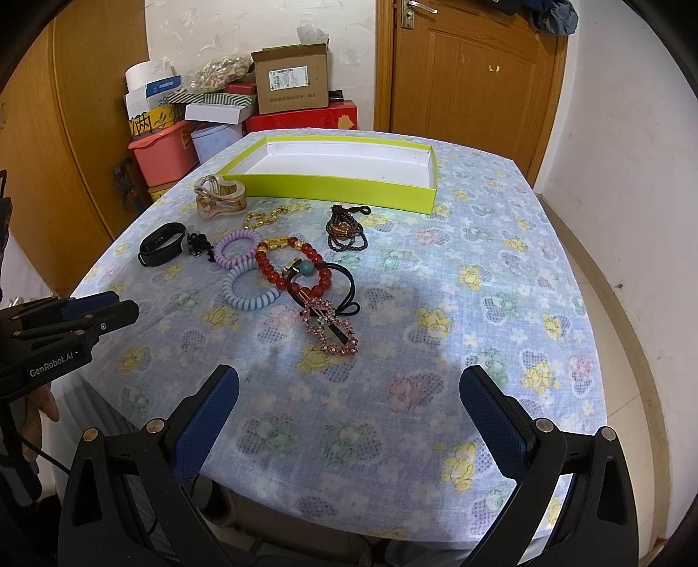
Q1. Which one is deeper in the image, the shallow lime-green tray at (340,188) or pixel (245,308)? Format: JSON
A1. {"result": "shallow lime-green tray at (340,188)"}

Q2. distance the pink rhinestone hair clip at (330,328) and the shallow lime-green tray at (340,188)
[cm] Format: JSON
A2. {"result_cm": 17.4}

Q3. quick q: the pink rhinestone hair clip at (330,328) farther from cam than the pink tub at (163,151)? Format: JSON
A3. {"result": false}

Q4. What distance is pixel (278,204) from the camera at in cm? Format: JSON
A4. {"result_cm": 29.8}

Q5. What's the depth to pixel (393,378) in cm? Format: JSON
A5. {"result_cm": 16.5}

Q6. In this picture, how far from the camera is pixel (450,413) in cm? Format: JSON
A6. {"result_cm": 14.7}

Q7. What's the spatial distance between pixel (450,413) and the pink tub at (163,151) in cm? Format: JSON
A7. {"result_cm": 104.5}

